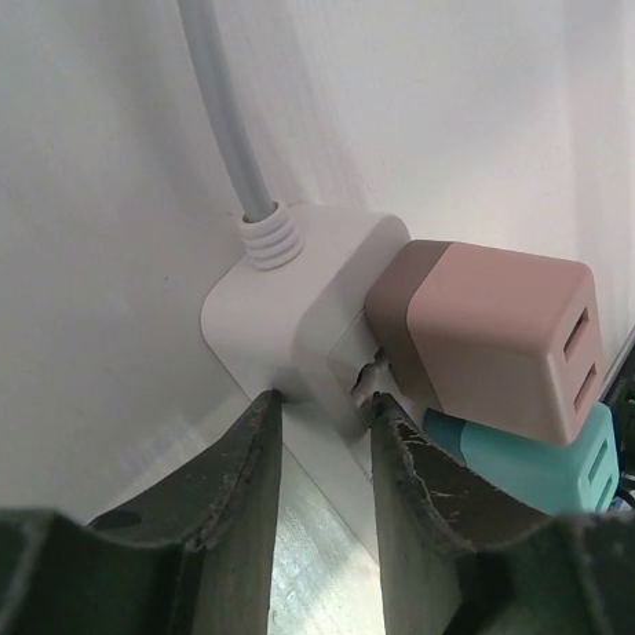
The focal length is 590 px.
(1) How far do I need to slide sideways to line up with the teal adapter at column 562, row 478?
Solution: 59 mm to the right
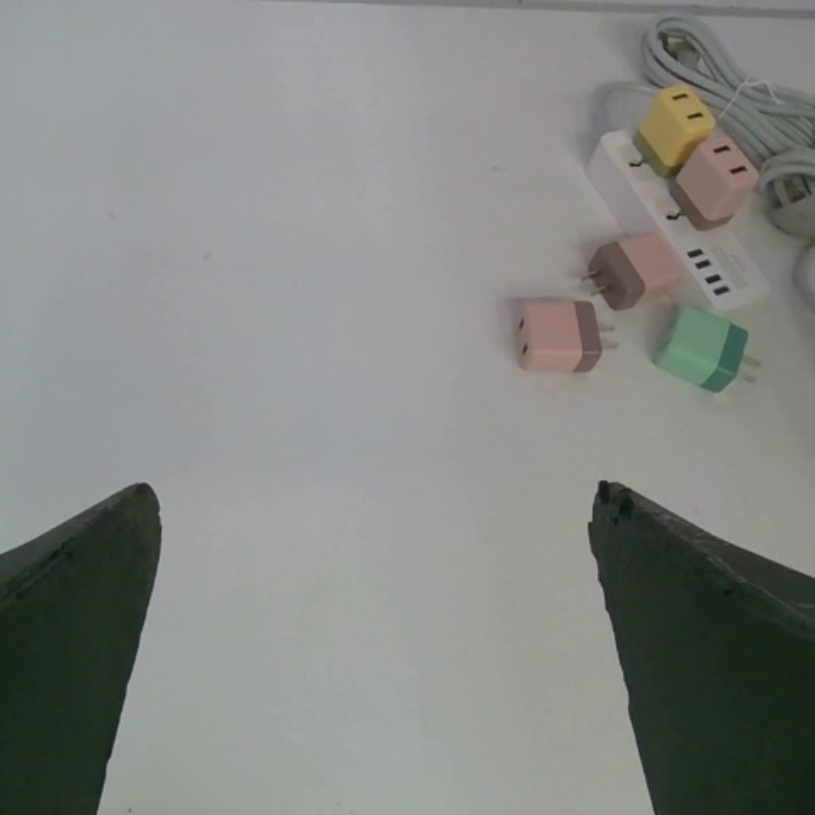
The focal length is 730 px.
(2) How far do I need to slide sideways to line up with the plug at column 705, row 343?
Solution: 205 mm to the right
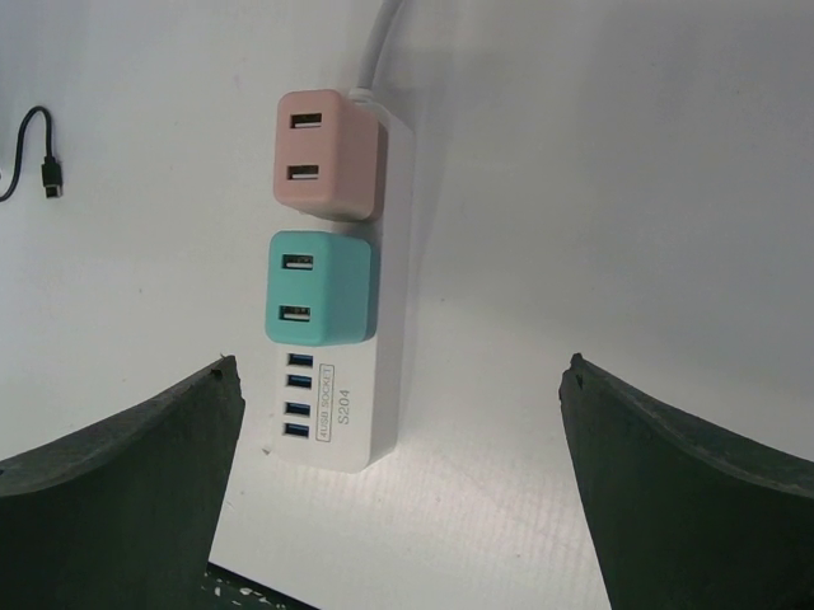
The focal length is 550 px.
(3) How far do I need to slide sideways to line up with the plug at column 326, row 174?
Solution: 26 mm to the left
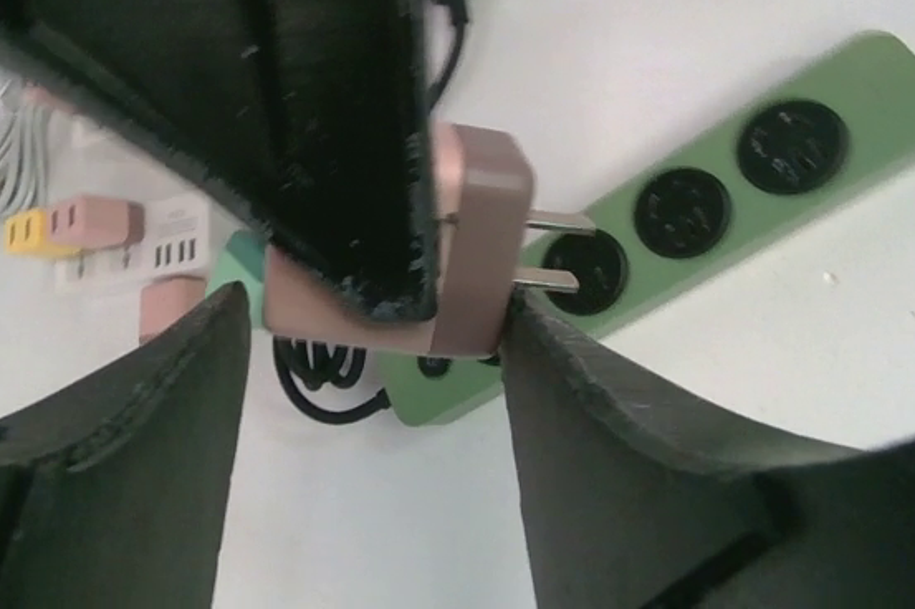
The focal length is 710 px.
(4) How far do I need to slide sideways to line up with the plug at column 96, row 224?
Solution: 169 mm to the left
